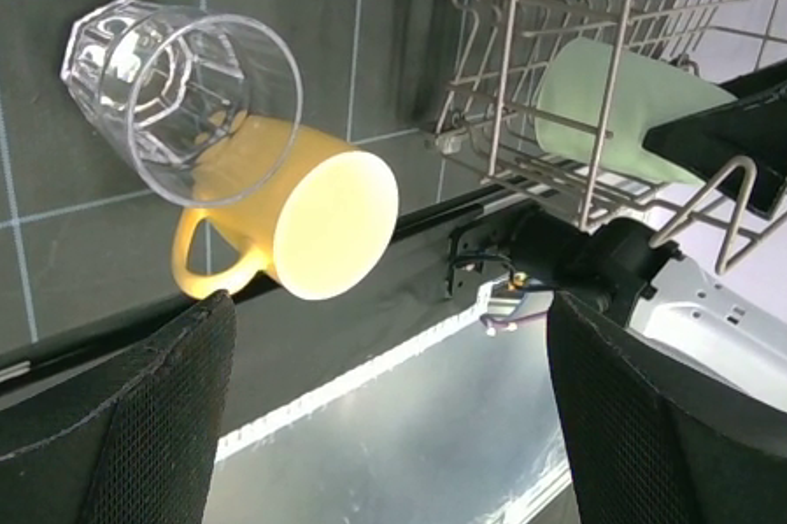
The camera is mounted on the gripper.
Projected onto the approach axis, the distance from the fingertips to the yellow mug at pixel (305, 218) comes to 12.9 centimetres.
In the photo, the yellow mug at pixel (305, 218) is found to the left of the gripper.
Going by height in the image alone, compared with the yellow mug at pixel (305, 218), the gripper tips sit lower.
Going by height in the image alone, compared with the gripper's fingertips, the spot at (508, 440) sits lower.
